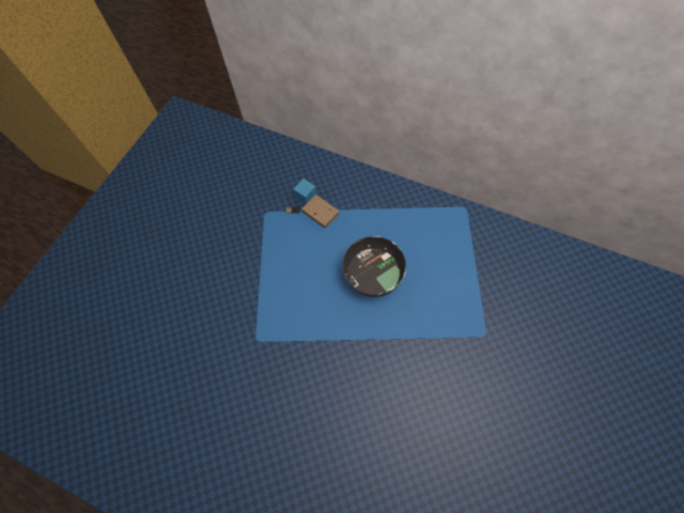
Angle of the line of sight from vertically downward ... 25°
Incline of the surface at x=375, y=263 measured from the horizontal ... 0°
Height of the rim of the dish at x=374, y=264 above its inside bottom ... 4.1 cm
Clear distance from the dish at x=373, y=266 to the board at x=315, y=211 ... 9.0 cm
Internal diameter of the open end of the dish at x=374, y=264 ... 13.1 cm
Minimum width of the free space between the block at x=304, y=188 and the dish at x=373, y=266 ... 16.6 cm
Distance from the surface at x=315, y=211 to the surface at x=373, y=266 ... 18.8 cm
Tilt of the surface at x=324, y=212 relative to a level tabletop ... 1°
